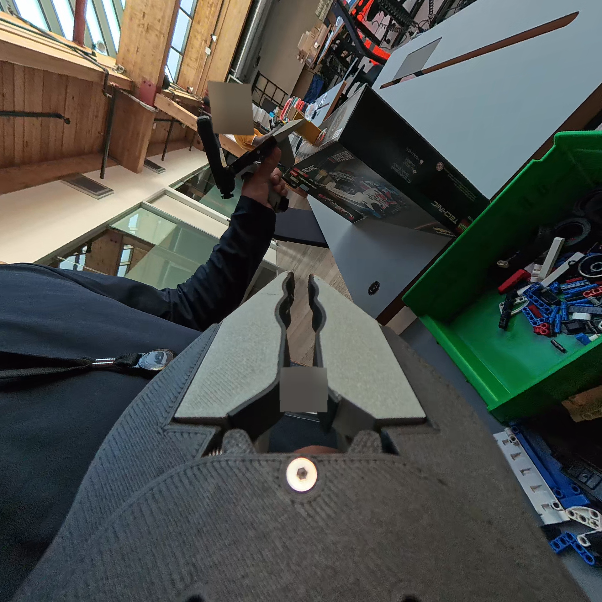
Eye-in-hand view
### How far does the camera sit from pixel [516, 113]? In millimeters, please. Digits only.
429

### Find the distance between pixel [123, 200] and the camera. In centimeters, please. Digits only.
366.1

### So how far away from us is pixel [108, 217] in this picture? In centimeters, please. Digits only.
317.7

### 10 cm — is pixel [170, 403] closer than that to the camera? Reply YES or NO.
YES.

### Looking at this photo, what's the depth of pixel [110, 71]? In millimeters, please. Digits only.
3390

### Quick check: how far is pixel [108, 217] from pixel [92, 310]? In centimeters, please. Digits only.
371.8

